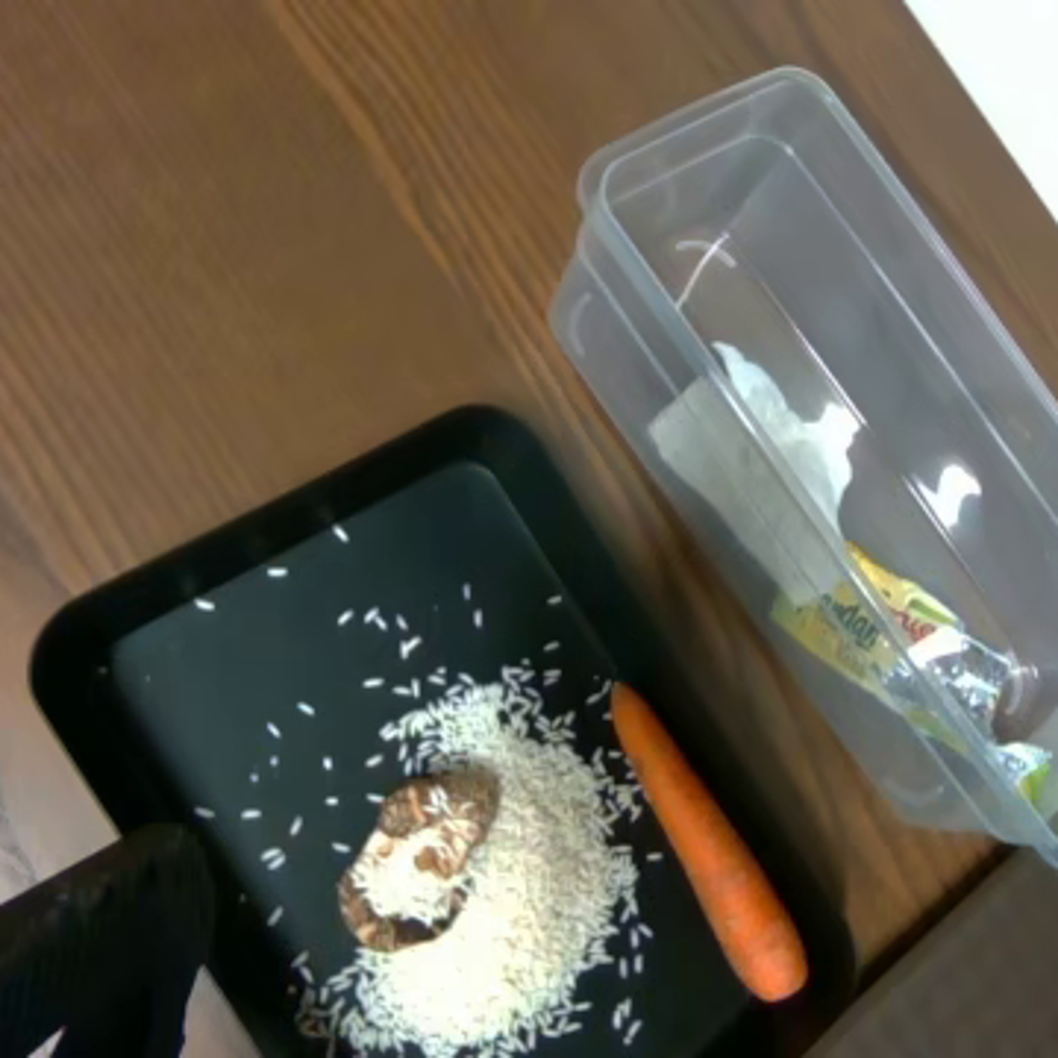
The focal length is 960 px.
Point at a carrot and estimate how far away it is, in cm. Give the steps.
Location: (750, 921)
Endpoints: (627, 688), (789, 995)
Size in the image = sqrt((789 - 627)^2 + (995 - 688)^2) = 347 px
Physical size ≈ 13.3 cm
Depth = focal length * physical size / size in the image = 960 * 13.3 / 347 = 36.8 cm
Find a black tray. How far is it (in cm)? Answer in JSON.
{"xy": [163, 674], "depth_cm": 33.9}
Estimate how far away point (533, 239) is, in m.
0.44
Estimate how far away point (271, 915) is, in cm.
33.3
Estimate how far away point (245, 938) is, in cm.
32.8
